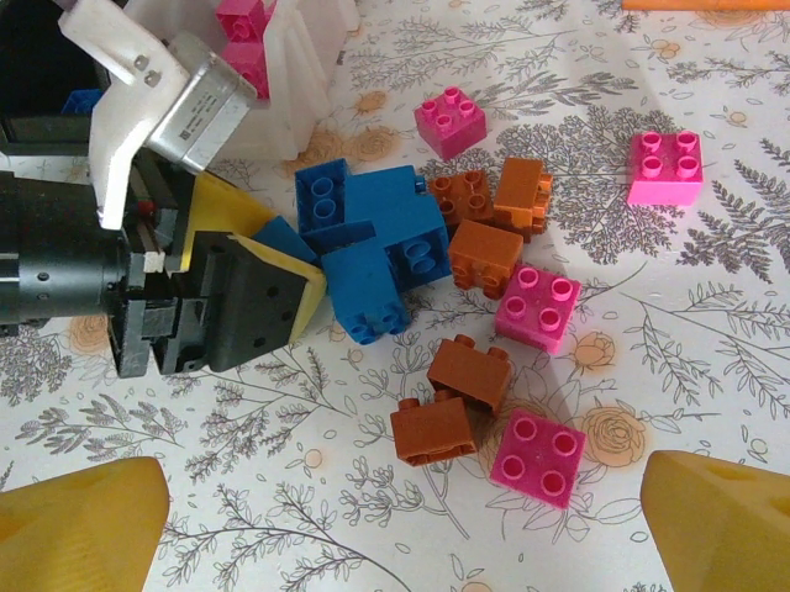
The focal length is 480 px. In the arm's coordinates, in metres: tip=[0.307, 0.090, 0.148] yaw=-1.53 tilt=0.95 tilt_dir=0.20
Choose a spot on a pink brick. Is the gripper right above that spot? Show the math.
Pink brick: pixel (538, 456)
Where the gripper would land: (470, 519)
Gap right in the picture ≈ 0.032 m
Gap up in the picture ≈ 0.021 m
Picture right, in the arm's axes = (cos(yaw), sin(yaw)) = (cos(-1.53), sin(-1.53)) = (0.041, -0.999)
Picture up, in the arm's axes = (-sin(yaw), cos(yaw)) = (0.999, 0.041)
Move = gap right × picture right + gap up × picture up = 0.032 × (0.041, -0.999) + 0.021 × (0.999, 0.041) = (0.022, -0.031) m
New position = tip + move = (0.307, 0.090) + (0.022, -0.031) = (0.329, 0.059) m
Distance to move = √(0.022² + (-0.031)²) = 0.038 m
Lined up (within 0.02 m)? 0.038 ≥ 0.02, so no
